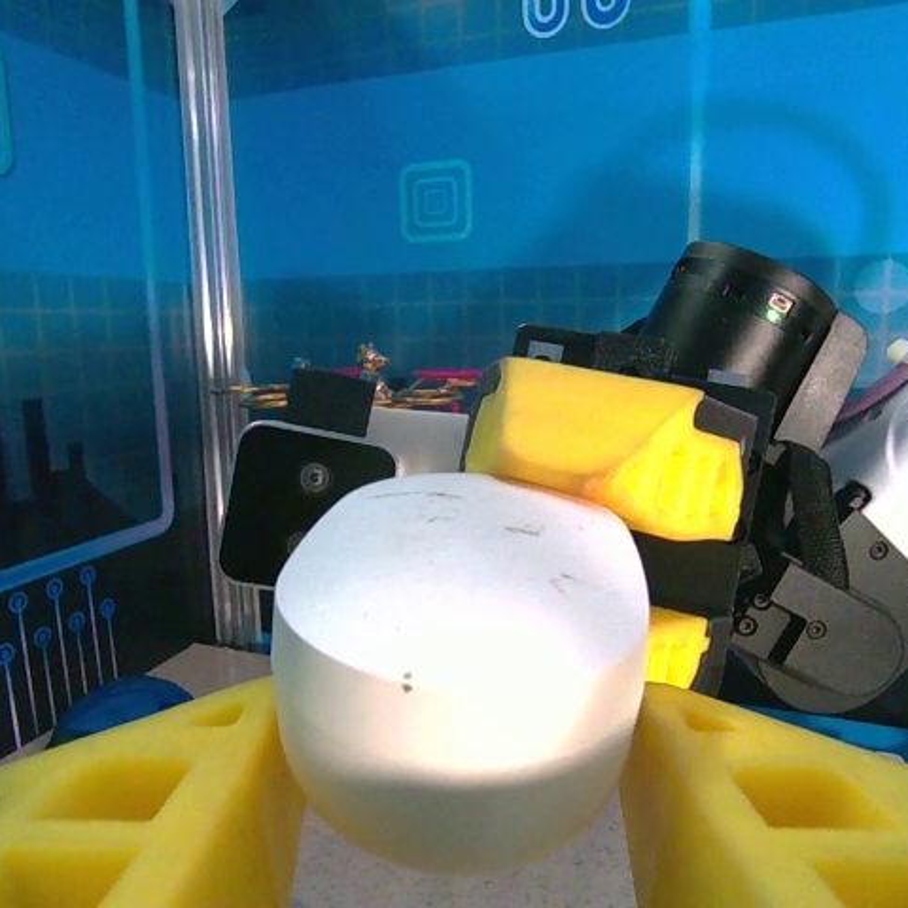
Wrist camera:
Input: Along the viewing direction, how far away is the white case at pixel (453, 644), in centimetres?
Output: 6.3 centimetres
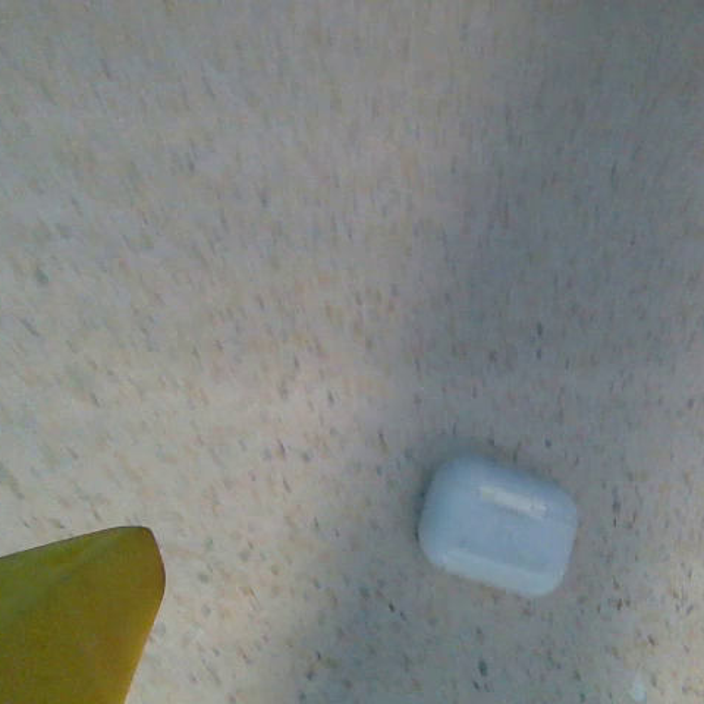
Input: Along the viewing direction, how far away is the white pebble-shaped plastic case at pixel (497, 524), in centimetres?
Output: 21.2 centimetres
